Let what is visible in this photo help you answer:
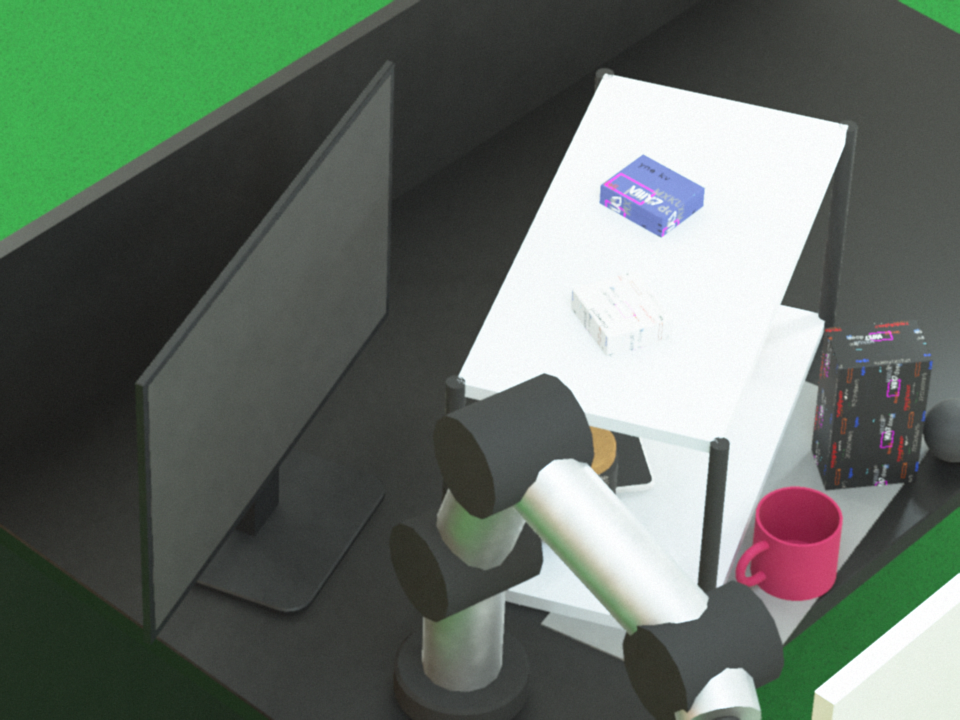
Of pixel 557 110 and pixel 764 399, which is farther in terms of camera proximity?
pixel 557 110

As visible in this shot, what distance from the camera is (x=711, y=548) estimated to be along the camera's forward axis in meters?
4.000

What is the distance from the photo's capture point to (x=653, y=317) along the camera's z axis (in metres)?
4.014

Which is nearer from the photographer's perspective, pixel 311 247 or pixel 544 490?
pixel 544 490

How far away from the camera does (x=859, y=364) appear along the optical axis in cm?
417.6

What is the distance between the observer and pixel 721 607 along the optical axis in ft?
12.318

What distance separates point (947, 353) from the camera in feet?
14.612

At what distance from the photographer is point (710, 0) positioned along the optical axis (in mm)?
4920

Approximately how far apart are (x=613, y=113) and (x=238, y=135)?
0.394 m

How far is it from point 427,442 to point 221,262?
309mm

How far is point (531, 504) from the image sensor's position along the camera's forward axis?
3.740 meters

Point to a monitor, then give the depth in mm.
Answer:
[270, 390], 4076 mm

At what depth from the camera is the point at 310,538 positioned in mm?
4194

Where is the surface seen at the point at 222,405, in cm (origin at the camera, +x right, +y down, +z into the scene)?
(-24.7, 4.4, 396.3)

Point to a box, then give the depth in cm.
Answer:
[652,195], 415.7 cm

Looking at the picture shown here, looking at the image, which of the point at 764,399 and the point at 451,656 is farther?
the point at 764,399

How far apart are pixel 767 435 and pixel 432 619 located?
553 millimetres

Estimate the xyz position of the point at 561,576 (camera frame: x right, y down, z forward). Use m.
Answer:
(0.082, 0.217, 4.152)

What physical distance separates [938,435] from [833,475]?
0.387 feet
